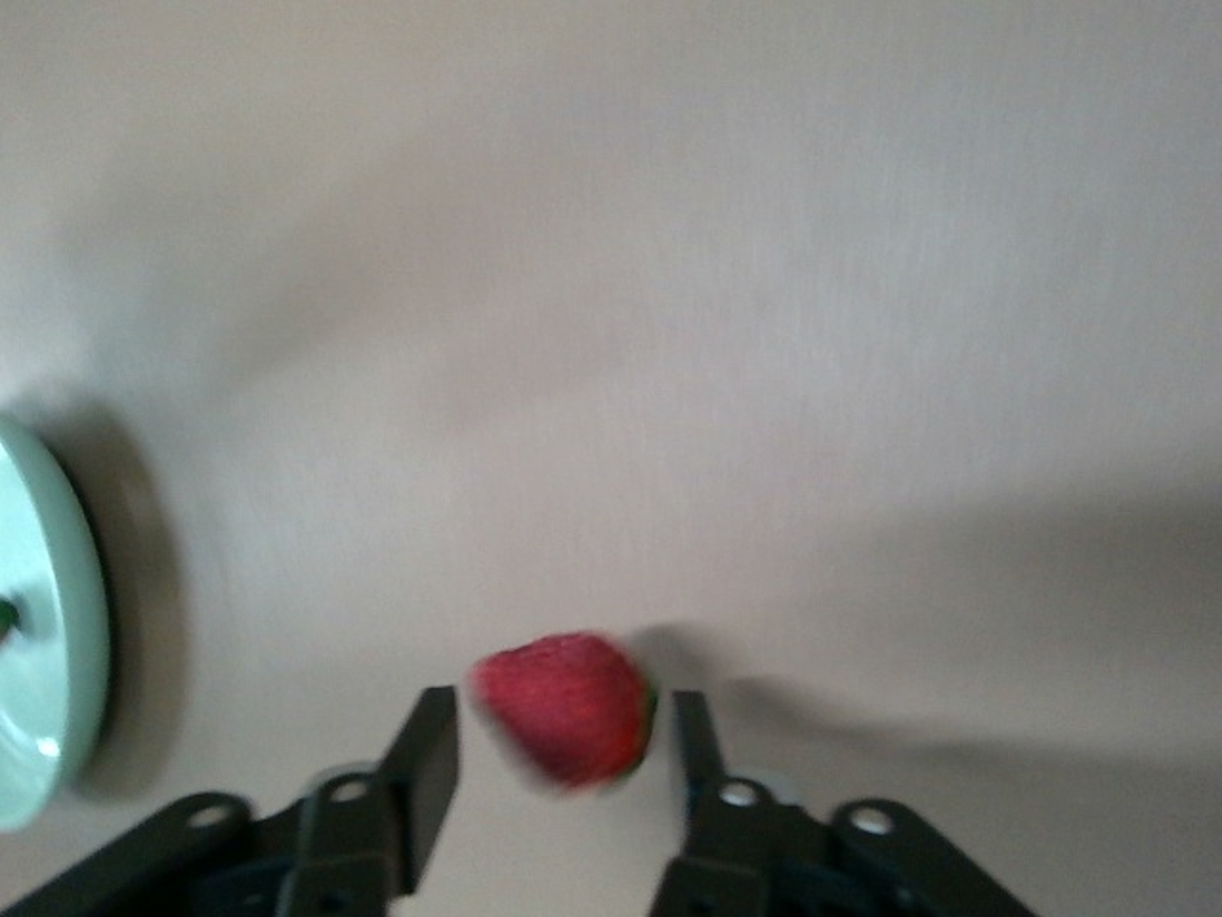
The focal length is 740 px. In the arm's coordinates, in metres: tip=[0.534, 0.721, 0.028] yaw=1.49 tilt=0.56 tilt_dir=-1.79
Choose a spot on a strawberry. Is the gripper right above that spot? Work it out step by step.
Strawberry: pixel (566, 696)
Spot straight below the gripper: (567, 730)
Offset right in the image ≈ 0.004 m
Offset up in the image ≈ 0.010 m
Image right, in the arm's axes = (cos(yaw), sin(yaw)) = (cos(1.49), sin(1.49)) = (0.081, 0.997)
Image up, in the arm's axes = (-sin(yaw), cos(yaw)) = (-0.997, 0.081)
Move = offset right * image right + offset up * image up = 0.004 * (0.081, 0.997) + 0.010 * (-0.997, 0.081) = (-0.010, 0.005) m
Goal = tip + move = (0.534, 0.721) + (-0.010, 0.005) = (0.524, 0.726) m
Length of the move = sqrt((-0.010)^2 + 0.005^2) = 0.011 m
Lined up (within 0.02 m)? 0.011 < 0.02, so yes
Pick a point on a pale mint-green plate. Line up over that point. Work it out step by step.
Pale mint-green plate: pixel (31, 692)
Spot straight below the gripper: (567, 730)
Offset right in the image ≈ -0.351 m
Offset up in the image ≈ -0.062 m (measured in the arm's xy plane; from this camera angle, the point appears above the landing spot)
Image right, in the arm's axes = (cos(yaw), sin(yaw)) = (cos(1.49), sin(1.49)) = (0.081, 0.997)
Image up, in the arm's axes = (-sin(yaw), cos(yaw)) = (-0.997, 0.081)
Move = offset right * image right + offset up * image up = -0.351 * (0.081, 0.997) + (-0.062) * (-0.997, 0.081) = (0.033, -0.355) m
Goal = tip + move = (0.534, 0.721) + (0.033, -0.355) = (0.567, 0.366) m
Length of the move = sqrt(0.033^2 + (-0.355)^2) = 0.357 m
Already lined up (within 0.02 m)? 0.357 >= 0.02, so no
